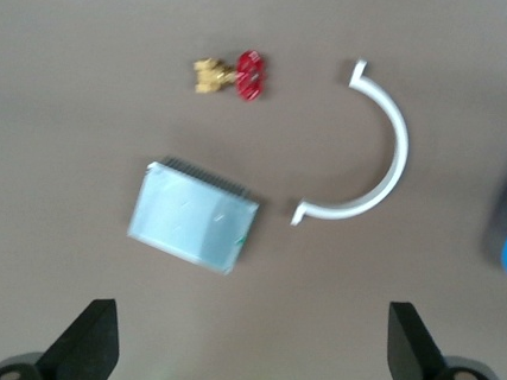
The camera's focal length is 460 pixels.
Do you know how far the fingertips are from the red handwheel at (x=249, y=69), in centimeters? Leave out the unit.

34.7

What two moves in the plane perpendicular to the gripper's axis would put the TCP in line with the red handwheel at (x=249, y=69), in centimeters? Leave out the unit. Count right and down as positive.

(-2.3, -12.0)

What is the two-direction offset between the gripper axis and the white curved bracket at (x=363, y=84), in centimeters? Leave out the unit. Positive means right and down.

(9.6, -10.5)

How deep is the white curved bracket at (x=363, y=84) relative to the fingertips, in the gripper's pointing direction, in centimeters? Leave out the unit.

33.1

